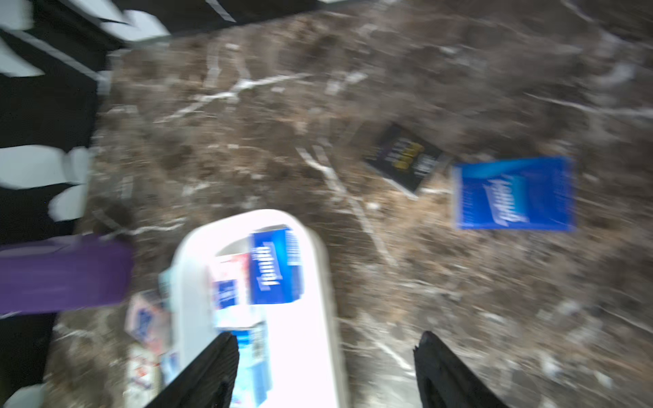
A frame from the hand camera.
How far does the bright blue pack at column 514, row 194 sit from the black pack at column 402, row 158 (cm)? approximately 9 cm
Which of pixel column 310, row 354 or pixel column 489, row 322 is the shorter distance from the camera? pixel column 489, row 322
I want to know how far the bright blue pack at column 514, row 194 is from the camera. I need it in cm. approximately 18 cm
Give the depth of the black pack at column 402, row 158 relative to the camera. I need it in cm. approximately 22 cm
distance camera pixel column 66, row 308
I need it in cm. approximately 31 cm
Which has the lower depth value, pixel column 59, row 330 or pixel column 288, row 183? pixel column 288, row 183
Checking: how far is pixel column 562, row 308 from my camera right now (cm)? approximately 18 cm
What distance separates pixel column 386, row 187 from the camera (cm)? approximately 24 cm
